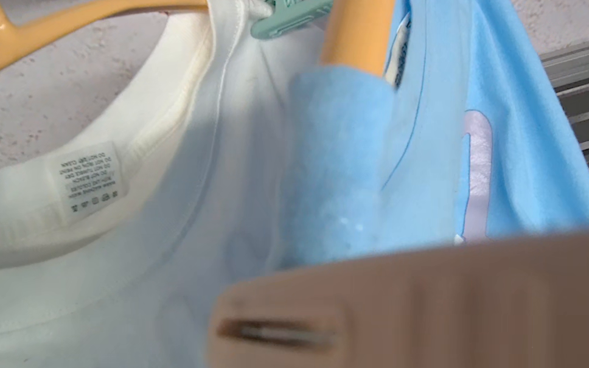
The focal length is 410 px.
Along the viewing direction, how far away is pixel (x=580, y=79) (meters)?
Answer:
It's about 0.512 meters away.
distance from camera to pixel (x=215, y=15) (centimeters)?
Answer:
Around 18.8 centimeters.
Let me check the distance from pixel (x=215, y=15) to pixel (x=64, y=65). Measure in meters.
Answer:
I get 0.292 meters.
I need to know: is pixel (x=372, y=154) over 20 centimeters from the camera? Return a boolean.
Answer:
False
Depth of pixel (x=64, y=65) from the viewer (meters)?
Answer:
Around 0.407 meters.
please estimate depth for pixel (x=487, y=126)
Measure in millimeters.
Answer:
The depth is 212 millimeters.
